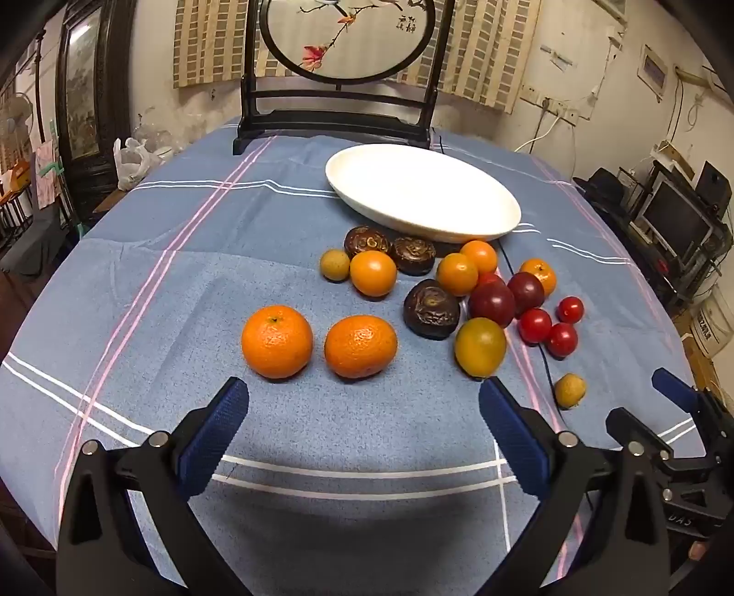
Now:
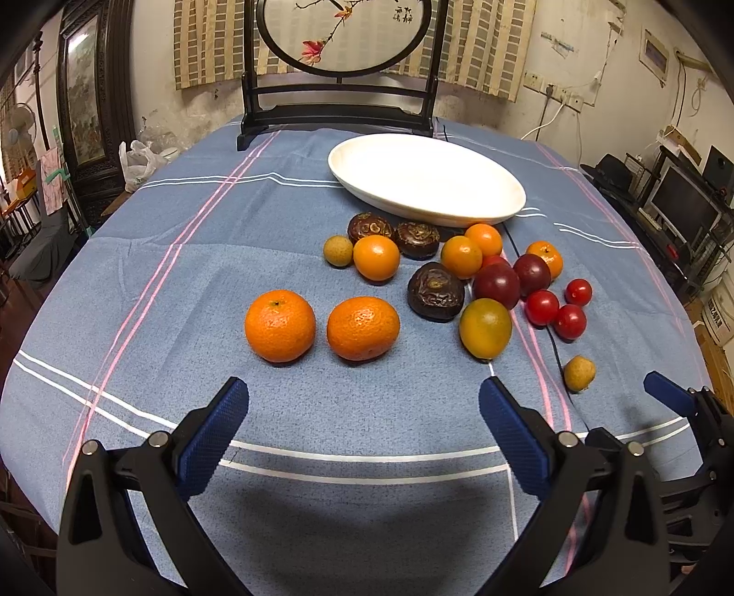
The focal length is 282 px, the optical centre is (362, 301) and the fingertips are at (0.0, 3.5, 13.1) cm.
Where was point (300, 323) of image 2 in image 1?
[299, 340]
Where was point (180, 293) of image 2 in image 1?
[173, 302]
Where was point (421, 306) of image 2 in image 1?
[418, 324]
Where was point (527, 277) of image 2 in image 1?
[522, 296]
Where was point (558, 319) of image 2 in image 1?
[550, 337]
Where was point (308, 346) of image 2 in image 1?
[305, 363]
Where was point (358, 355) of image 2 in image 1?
[356, 373]
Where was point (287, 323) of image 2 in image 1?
[286, 341]
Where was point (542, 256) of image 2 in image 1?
[537, 274]
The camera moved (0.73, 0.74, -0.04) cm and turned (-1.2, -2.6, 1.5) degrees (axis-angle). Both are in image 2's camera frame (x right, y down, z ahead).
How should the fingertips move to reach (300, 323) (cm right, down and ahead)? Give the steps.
Same point in image 1: (299, 340)
Lens distortion: small
Corrected for the turn = (299, 340) rotated by (1.2, 2.6, -1.5) degrees = (313, 335)
Disparity in x = 313 − 300 = 13 px
Pixels from centre = 313 − 362 = -49 px
Depth = (focal length × move right − pixels from centre × move ahead) ÷ disparity = (282 × 0.73 − (-49) × (-0.04)) ÷ 13 = (205.86 − 1.96) ÷ 13 = 203.9 ÷ 13 = 15.7 cm
Right of the camera = (x − centre x) × depth ÷ focal length = (300 − 362) × 15.7 ÷ 282 = -3.5 cm
Down from the camera = (y − centre y) × depth ÷ focal length = (323 − 301) × 15.7 ÷ 282 = 1.2 cm
From the fingertips = (right, down, depth) − fingertips = (-3.5, 1.2, 15.7) − (0.0, 3.5, 13.1) = (-3.5, -2.3, 2.6) cm
Would closing now pinch that exact spot? no
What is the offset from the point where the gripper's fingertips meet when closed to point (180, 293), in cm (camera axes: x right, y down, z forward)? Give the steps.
Same point in image 1: (173, 302)
Lens distortion: too large to triangulate
Depth ≈ 20.4 cm
Right of the camera ≈ -15.5 cm
Down from the camera ≈ -0.7 cm
From the fingertips = (right, down, depth) − fingertips = (-15.5, -0.7, 20.4) − (0.0, 3.5, 13.1) = (-15.5, -4.2, 7.3) cm
Would closing now pinch that exact spot? no
